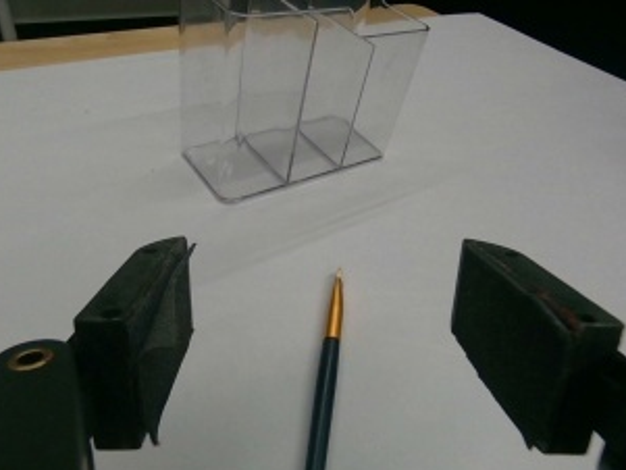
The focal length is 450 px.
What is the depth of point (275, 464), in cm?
15.7
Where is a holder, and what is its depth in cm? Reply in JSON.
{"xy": [298, 67], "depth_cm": 21.5}
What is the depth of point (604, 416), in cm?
6.7
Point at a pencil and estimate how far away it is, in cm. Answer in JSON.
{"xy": [325, 383], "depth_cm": 17.9}
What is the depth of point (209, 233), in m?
0.235
